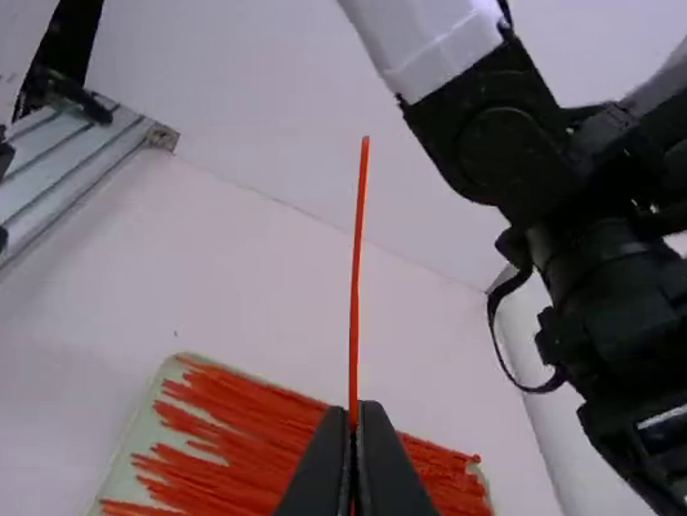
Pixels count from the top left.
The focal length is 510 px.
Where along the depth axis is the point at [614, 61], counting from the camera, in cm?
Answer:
The point at [614, 61] sits about 73.5 centimetres away.
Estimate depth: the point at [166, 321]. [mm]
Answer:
The point at [166, 321] sits about 540 millimetres away.
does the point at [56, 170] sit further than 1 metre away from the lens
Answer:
nope
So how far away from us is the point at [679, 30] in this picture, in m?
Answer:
I'd say 0.710 metres.
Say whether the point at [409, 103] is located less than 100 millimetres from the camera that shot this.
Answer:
nope
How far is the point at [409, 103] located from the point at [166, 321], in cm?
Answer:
About 41.1 centimetres apart.
